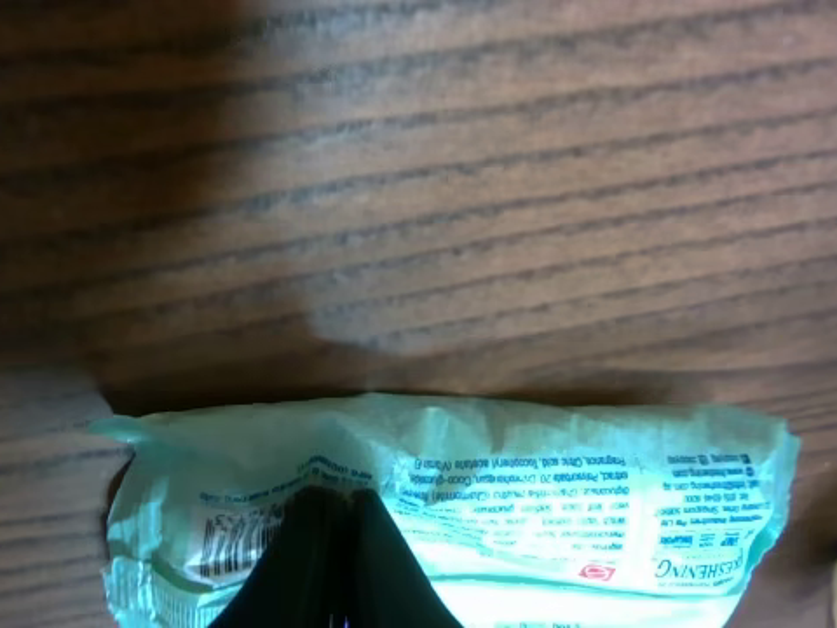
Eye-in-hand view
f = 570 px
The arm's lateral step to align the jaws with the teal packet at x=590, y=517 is 4 centimeters right.
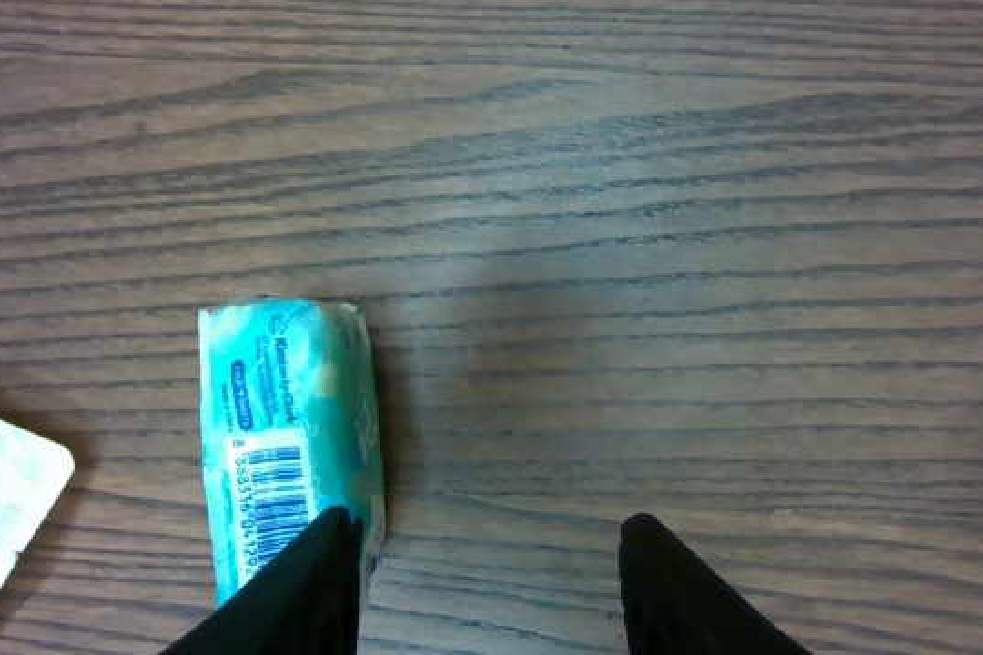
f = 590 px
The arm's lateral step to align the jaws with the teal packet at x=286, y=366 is 4 centimeters left.
